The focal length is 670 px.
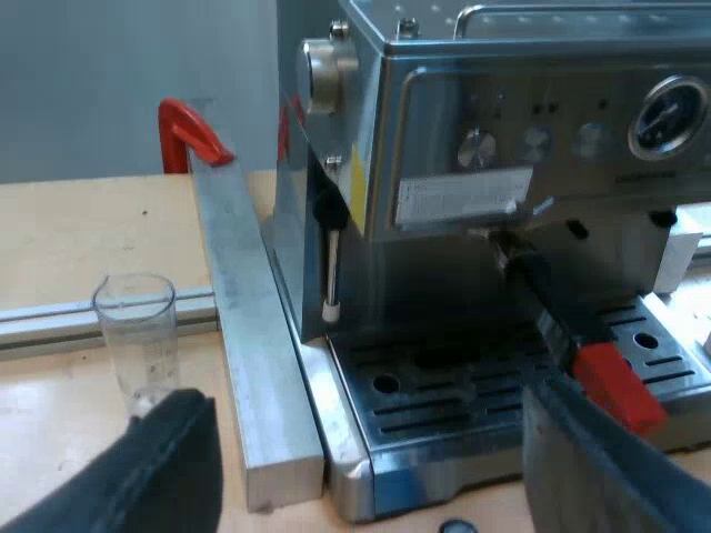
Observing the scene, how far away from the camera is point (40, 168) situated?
1028mm

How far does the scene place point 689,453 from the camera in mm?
532

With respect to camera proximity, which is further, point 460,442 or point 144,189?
point 144,189

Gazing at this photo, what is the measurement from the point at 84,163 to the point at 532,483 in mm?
1054

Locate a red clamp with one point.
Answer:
[189, 134]

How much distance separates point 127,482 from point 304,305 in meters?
0.412

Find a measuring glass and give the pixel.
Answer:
(136, 338)

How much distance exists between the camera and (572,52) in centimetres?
30.3

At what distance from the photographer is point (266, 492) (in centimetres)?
45.1

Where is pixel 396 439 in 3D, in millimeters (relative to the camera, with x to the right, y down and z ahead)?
(21, 104, 450)

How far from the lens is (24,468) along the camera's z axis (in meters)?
0.476

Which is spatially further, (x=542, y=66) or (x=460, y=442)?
(x=460, y=442)

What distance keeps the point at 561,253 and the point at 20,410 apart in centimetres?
43.4

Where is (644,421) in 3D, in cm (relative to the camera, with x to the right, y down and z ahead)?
(12.4, 6.1, 30.1)

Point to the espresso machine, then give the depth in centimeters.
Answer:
(522, 144), 32.4 centimeters

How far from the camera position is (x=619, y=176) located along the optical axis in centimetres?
35.7

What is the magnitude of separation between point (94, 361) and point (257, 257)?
0.520 feet

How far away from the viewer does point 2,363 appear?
1.801ft

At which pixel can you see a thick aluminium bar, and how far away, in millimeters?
(249, 334), 522 millimeters

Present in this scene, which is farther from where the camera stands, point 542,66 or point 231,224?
point 231,224

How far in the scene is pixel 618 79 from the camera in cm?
31.8

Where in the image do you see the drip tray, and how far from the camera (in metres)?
[467, 410], 0.475 metres
